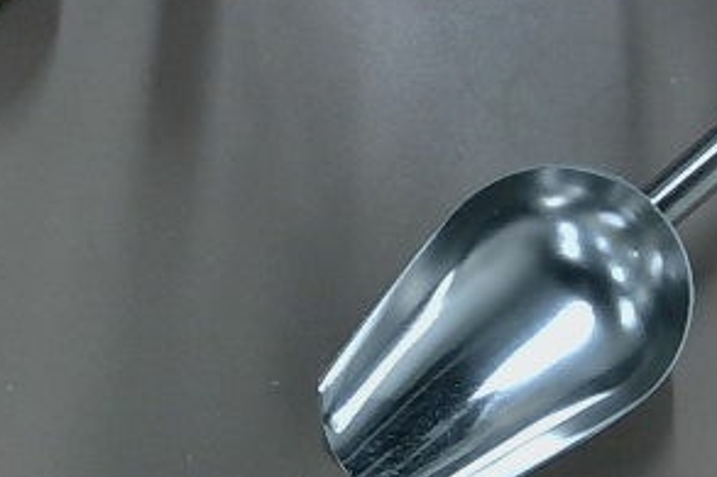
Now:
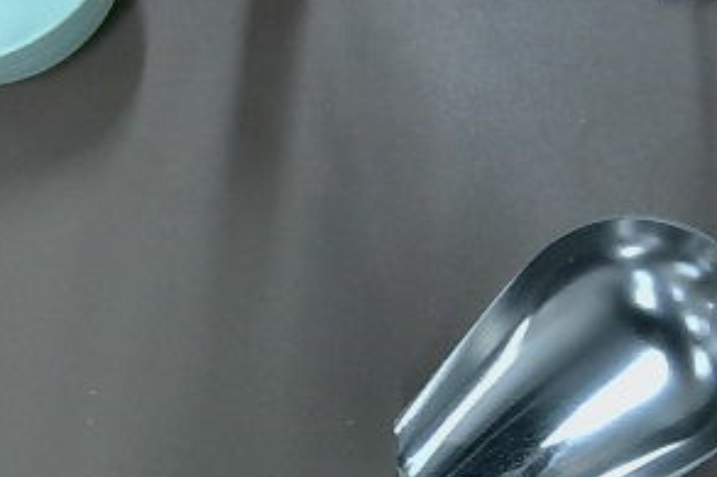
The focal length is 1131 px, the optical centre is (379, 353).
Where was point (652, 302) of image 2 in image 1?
[576, 252]
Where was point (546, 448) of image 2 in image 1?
[474, 402]
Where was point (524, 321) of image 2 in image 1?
[449, 274]
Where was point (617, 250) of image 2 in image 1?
[542, 201]
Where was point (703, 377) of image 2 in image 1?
[629, 327]
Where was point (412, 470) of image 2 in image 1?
[338, 427]
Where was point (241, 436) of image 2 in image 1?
[165, 399]
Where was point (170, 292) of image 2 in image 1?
[89, 254]
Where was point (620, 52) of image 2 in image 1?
[544, 3]
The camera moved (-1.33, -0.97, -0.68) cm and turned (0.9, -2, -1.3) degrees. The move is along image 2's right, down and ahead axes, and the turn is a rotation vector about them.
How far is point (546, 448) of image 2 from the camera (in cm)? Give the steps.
Same point in image 1: (474, 402)
Lens distortion: small
Corrected for the turn = (474, 402) rotated by (-0.9, 2, 1.3) degrees = (513, 423)
Disparity in x = 513 - 546 = -33 px
Pixels from centre = 513 - 379 = 134 px
Depth = (focal length * move right - pixels from centre * move ahead) / disparity = (1131 * (-1.33) - 134 * (-0.68)) / (-33) = (-1504.23 - (-91.12)) / (-33) = -1413.11 / (-33) = 42.8 cm
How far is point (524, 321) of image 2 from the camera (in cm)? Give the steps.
Same point in image 1: (449, 274)
Lens distortion: small
Corrected for the turn = (449, 274) rotated by (-0.9, 2, 1.3) degrees = (490, 294)
Disparity in x = 490 - 524 = -34 px
Pixels from centre = 490 - 379 = 111 px
Depth = (focal length * move right - pixels from centre * move ahead) / disparity = (1131 * (-1.33) - 111 * (-0.68)) / (-34) = (-1504.23 - (-75.48)) / (-34) = -1428.75 / (-34) = 42.0 cm
